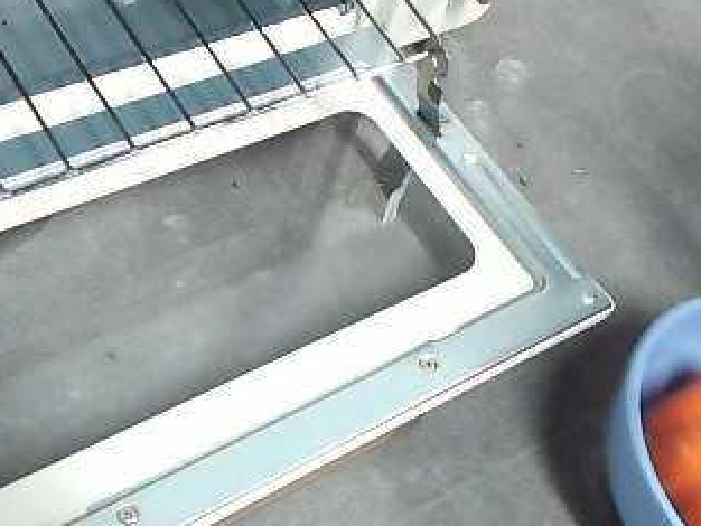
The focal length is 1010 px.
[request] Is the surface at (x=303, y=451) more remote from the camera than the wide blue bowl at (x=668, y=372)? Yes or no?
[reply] no
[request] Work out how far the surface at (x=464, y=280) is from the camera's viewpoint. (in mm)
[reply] 395mm
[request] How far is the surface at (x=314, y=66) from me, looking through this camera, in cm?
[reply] 45cm
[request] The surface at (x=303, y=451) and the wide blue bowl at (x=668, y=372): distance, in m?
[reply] 0.17m
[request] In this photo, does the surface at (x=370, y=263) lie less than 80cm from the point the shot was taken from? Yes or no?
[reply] yes
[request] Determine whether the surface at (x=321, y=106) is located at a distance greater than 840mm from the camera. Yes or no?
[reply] no
